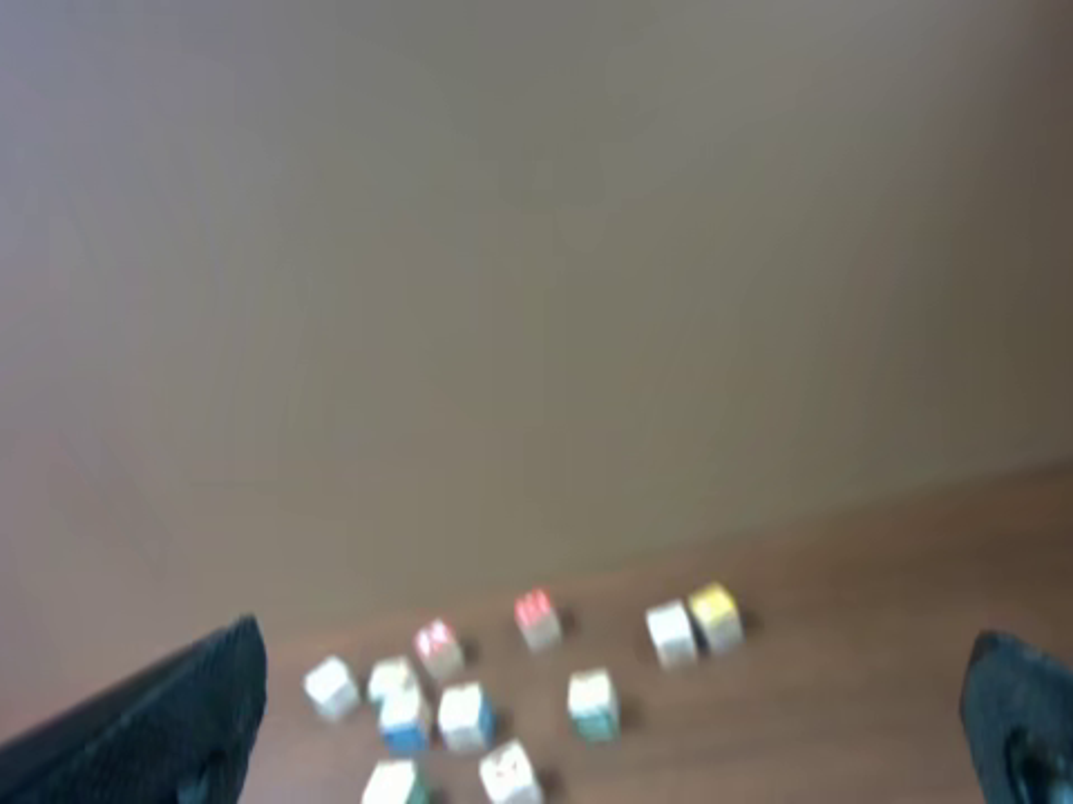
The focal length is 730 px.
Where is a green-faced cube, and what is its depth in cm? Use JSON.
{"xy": [593, 713], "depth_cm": 52.7}
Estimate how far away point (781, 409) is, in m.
0.642
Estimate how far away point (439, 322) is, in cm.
59.6
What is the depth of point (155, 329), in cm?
59.1
